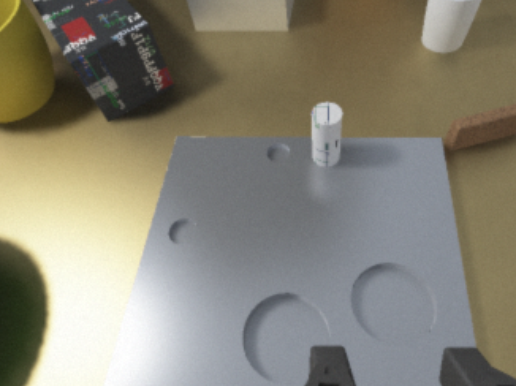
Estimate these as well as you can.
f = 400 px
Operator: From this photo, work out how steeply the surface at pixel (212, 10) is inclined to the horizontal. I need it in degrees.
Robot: 90
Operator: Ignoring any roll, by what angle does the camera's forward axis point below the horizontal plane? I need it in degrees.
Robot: 57
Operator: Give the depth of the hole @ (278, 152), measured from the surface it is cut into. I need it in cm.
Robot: 0.4
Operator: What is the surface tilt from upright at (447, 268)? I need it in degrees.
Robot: 90
